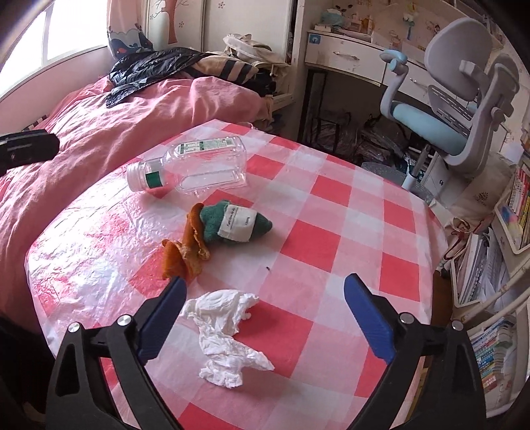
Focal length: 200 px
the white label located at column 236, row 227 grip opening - 3 centimeters
